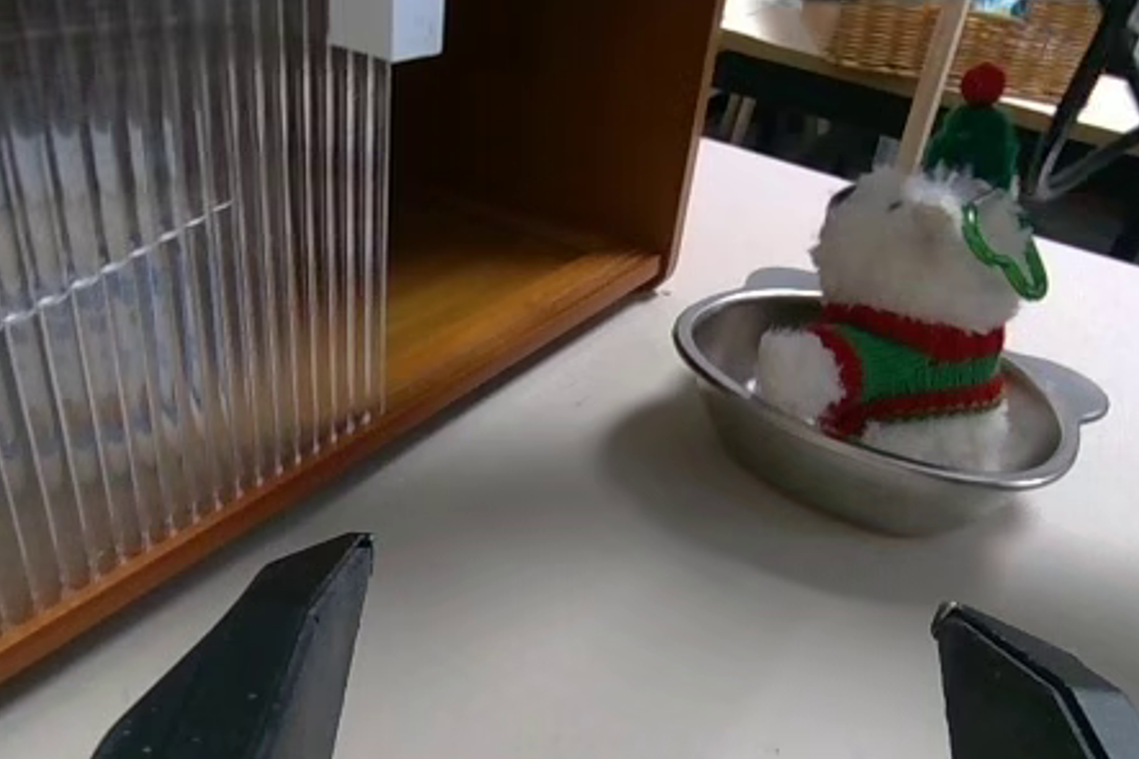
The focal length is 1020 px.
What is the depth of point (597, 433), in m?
0.39
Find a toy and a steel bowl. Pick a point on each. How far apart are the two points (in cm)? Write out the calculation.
Toy: pixel (929, 263), depth ≈ 33.6 cm
Steel bowl: pixel (878, 490), depth ≈ 33.9 cm
Difference across the image ≈ 7.7 cm
Depth difference = 33.9 − 33.6 = 0.3 cm
Distance = √(difference across the image² + depth difference²) = √(7.7² + 0.3²) = 7.7 cm
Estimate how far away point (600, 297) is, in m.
0.44
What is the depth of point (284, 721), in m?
0.07
